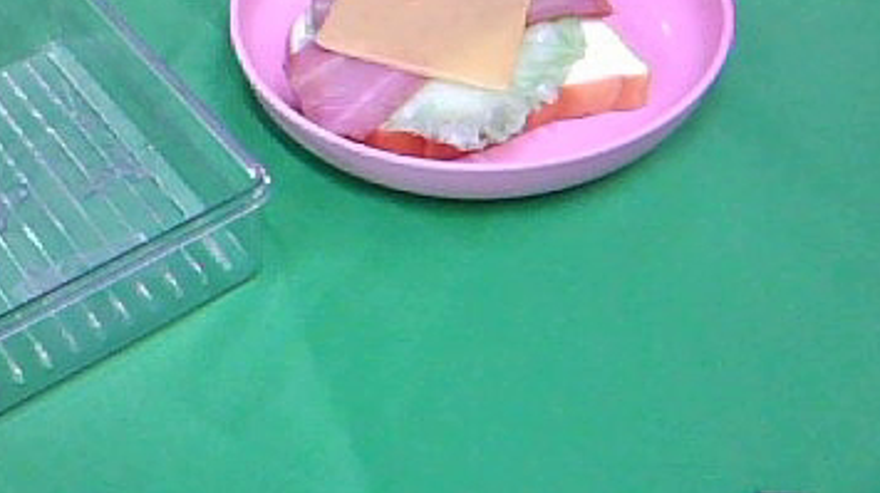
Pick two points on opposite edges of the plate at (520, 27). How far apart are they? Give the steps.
Actual size ≈ 20.7 cm
Endpoints: (231, 27), (732, 27)
Apparent size = 732 - 231 = 501 px
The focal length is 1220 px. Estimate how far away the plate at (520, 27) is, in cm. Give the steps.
Depth = focal length * actual size / apparent size = 1220 * 20.7 / 501 = 50.4 cm
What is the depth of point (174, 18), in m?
0.570
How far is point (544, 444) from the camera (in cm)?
41.3
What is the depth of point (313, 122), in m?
0.478
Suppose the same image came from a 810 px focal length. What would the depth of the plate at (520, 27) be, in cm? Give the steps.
Depth = focal length * actual size / apparent size = 810 * 20.7 / 501 = 33.5 cm
